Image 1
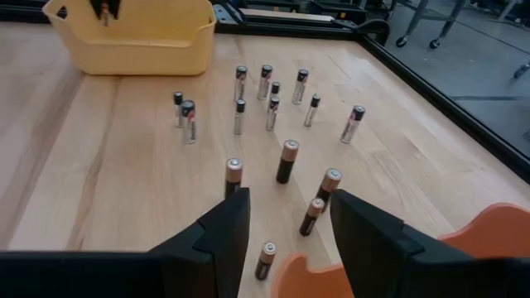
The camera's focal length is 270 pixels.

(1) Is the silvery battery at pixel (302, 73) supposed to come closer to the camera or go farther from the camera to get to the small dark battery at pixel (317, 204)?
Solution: closer
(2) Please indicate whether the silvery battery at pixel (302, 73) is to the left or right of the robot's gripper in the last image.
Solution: right
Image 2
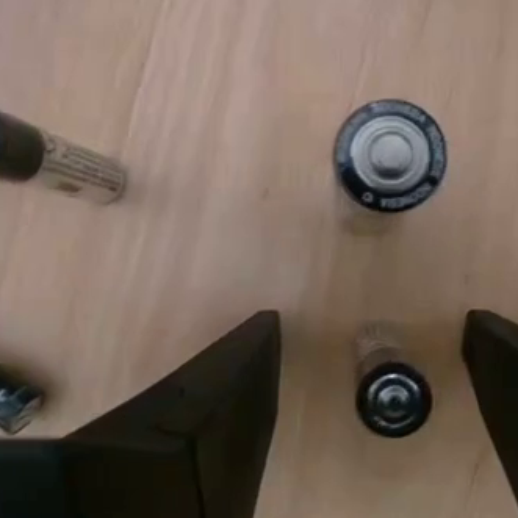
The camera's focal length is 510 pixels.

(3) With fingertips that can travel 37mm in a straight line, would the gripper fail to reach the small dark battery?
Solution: Yes
